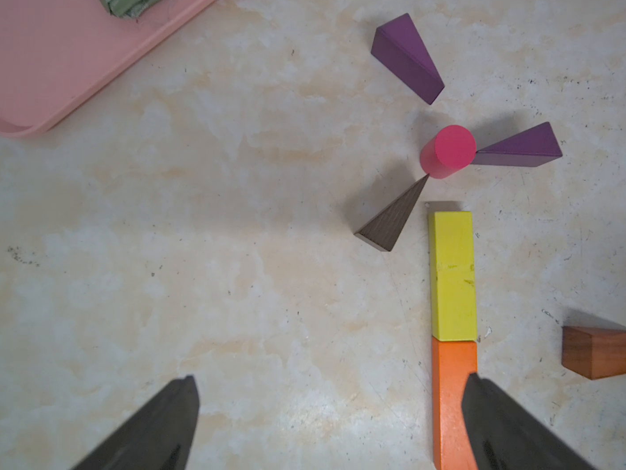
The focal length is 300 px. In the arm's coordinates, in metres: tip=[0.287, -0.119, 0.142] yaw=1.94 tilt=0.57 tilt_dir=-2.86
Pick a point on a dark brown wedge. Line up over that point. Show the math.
Dark brown wedge: at (392, 216)
Where the gripper would land: (312, 308)
Offset right in the picture ≈ 0.055 m
Offset up in the picture ≈ 0.064 m
Picture right, in the arm's axes = (cos(yaw), sin(yaw)) = (cos(1.94), sin(1.94)) = (-0.361, 0.933)
Picture up, in the arm's axes = (-sin(yaw), cos(yaw)) = (-0.933, -0.361)
Move = offset right · picture right + offset up · picture up = 0.055 · (-0.361, 0.933) + 0.064 · (-0.933, -0.361) = (-0.080, 0.028) m
Goal = tip + move = (0.287, -0.119) + (-0.080, 0.028) = (0.207, -0.091) m
Length of the move = √((-0.080)² + 0.028²) = 0.085 m
Already lined up (within 0.02 m)? 0.085 ≥ 0.02, so no
